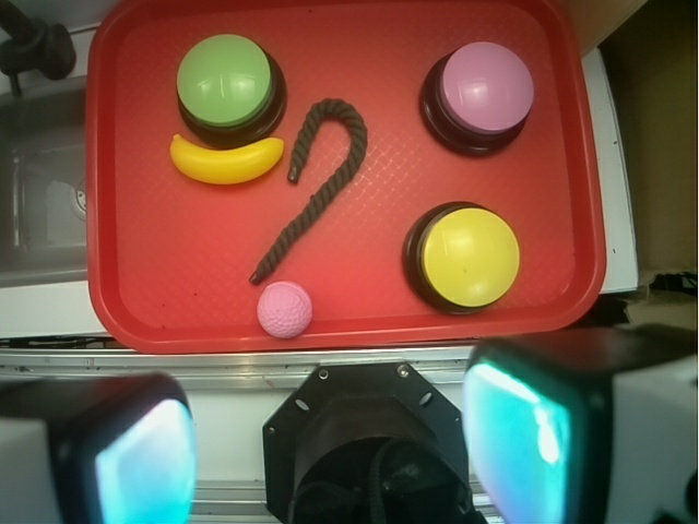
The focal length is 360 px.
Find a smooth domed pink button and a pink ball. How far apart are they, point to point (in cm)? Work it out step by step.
Smooth domed pink button: at (486, 87), depth ≈ 26.7 cm
Pink ball: at (285, 308), depth ≈ 25.7 cm
Offset across the image ≈ 22.5 cm
Depth offset = 26.7 - 25.7 = 1.0 cm
Straight-line distance = √(offset across the image² + depth offset²) = √(22.5² + 1.0²) = 22.5 cm
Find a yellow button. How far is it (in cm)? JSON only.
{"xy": [471, 257], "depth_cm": 25.9}
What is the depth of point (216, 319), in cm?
28.8
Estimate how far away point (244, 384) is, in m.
0.282
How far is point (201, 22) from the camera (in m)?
0.295
